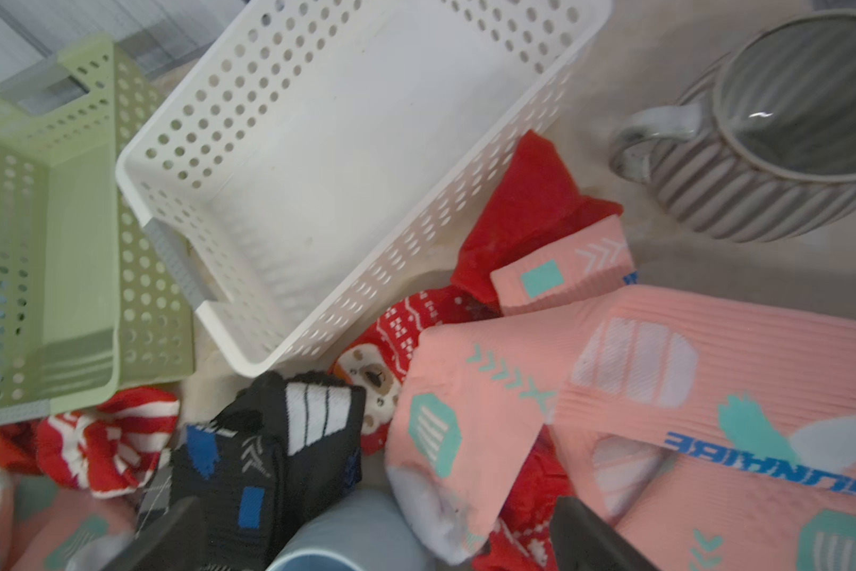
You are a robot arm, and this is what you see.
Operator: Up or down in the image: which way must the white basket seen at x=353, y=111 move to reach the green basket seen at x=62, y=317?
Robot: down
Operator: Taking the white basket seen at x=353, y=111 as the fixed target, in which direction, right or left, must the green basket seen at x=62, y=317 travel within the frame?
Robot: right
